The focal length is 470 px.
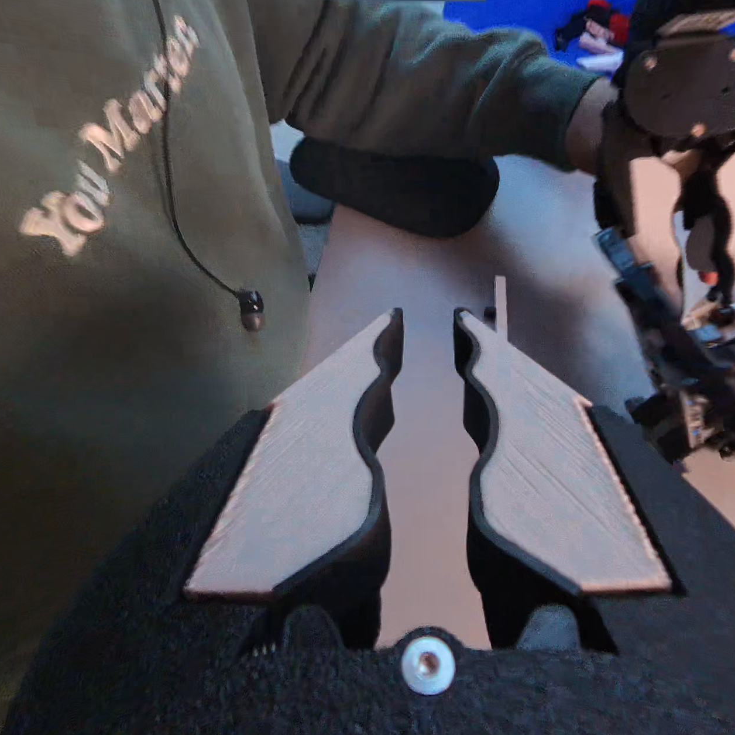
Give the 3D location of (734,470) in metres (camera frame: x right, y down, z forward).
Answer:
(0.246, 0.070, 0.282)

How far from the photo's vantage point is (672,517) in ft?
0.220

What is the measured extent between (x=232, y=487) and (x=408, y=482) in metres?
0.220

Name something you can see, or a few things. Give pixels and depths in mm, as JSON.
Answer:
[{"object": "model", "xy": [723, 378], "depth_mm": 171}, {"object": "green hoodie", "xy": [54, 226], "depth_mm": 182}]

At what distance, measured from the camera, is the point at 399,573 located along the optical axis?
0.867ft

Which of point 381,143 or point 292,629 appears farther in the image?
point 381,143

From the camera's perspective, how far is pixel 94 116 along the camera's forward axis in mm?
192

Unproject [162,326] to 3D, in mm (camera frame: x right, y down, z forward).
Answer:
(-89, -18, 227)

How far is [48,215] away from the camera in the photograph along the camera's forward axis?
0.180 m

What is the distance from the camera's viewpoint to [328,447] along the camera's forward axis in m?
0.088

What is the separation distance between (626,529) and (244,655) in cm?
5.5

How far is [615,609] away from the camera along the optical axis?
5.8 cm

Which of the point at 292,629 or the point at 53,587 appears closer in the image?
the point at 292,629

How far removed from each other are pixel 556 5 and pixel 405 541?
670mm

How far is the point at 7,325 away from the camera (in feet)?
0.576

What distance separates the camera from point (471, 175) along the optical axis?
40.8cm

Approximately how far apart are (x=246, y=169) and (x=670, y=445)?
0.269 metres
